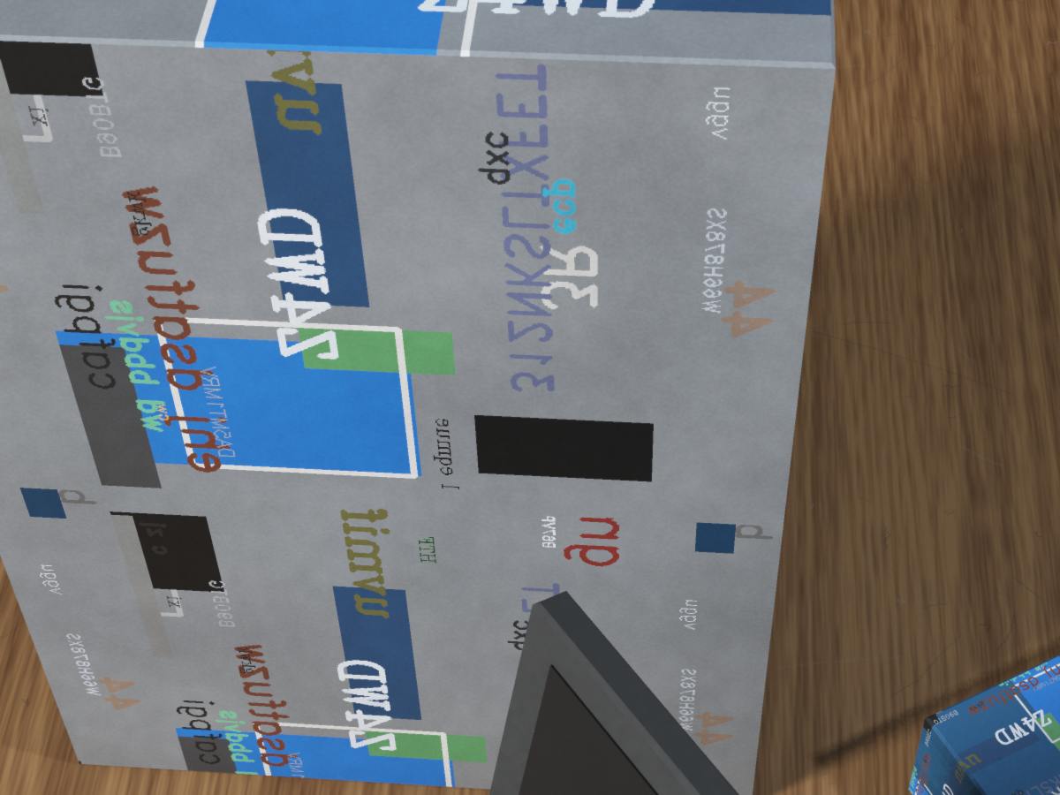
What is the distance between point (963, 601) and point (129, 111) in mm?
330

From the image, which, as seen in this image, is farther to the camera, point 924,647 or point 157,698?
point 924,647

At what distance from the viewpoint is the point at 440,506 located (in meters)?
0.470

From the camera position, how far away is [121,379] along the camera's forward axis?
0.445 meters

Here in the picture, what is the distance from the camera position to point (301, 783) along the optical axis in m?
0.572

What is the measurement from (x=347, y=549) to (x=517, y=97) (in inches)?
6.04

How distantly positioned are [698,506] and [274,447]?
0.100m

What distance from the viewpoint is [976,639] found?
599 millimetres

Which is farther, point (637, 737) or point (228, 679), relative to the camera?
point (228, 679)

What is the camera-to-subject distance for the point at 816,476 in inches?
25.28

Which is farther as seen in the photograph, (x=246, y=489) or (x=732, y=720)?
(x=732, y=720)

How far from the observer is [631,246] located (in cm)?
40.0

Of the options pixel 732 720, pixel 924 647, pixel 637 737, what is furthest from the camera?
pixel 924 647

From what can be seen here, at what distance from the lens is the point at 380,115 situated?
0.379 meters

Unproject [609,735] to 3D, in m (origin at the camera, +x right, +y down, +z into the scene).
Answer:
(0.015, 0.063, 0.366)

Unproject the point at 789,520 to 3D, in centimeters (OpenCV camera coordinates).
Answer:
(8.3, 3.9, 63.1)

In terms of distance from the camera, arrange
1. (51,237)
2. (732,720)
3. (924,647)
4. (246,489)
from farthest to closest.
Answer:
(924,647) > (732,720) > (246,489) > (51,237)

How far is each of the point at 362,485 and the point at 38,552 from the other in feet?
0.303

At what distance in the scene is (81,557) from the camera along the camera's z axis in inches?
19.64

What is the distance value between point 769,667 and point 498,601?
12.9cm

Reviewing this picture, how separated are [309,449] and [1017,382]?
11.83 inches

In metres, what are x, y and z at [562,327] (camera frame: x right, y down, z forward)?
(0.007, -0.015, 0.420)

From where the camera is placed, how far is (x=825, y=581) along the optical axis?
2.016 ft
